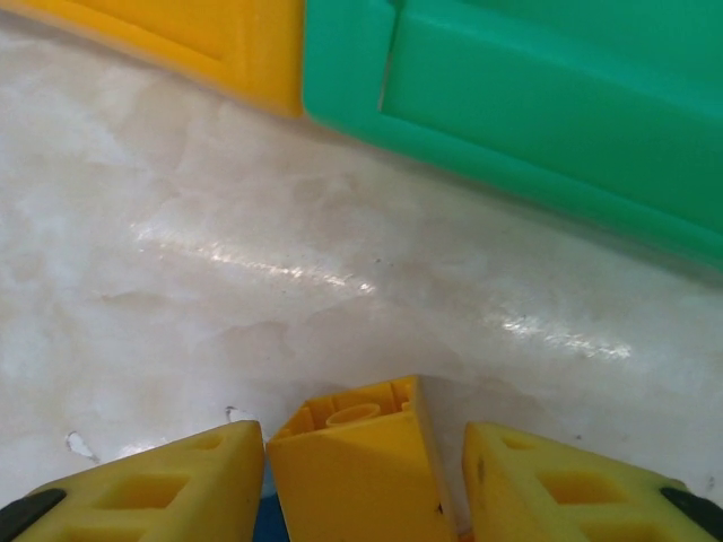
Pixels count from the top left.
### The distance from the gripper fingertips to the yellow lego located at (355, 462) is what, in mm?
The yellow lego located at (355, 462) is 7 mm away.

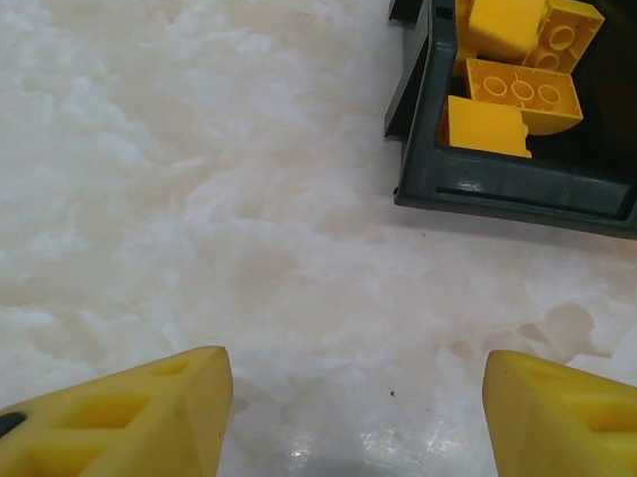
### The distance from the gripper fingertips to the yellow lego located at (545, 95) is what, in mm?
The yellow lego located at (545, 95) is 201 mm away.

